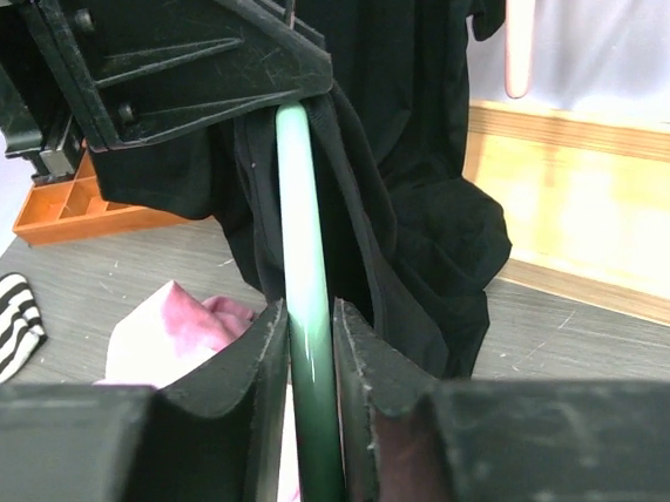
Comparing pixel (270, 404) and pixel (439, 215), the smaller distance from the camera belongs to pixel (270, 404).
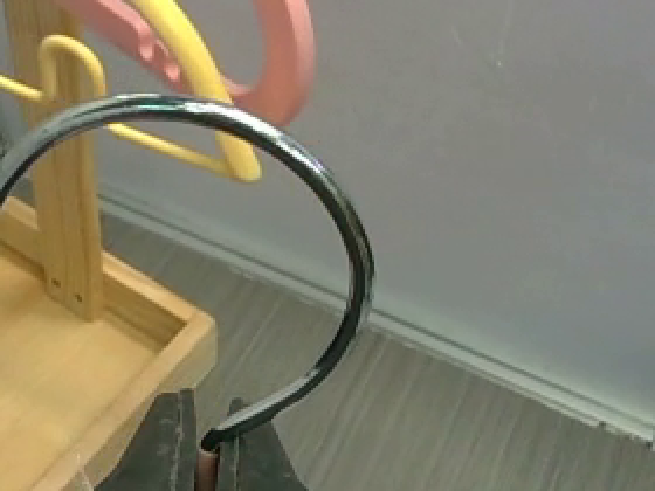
Comparing pixel (478, 29) and pixel (270, 45), the smaller distance from the camera belongs to pixel (270, 45).
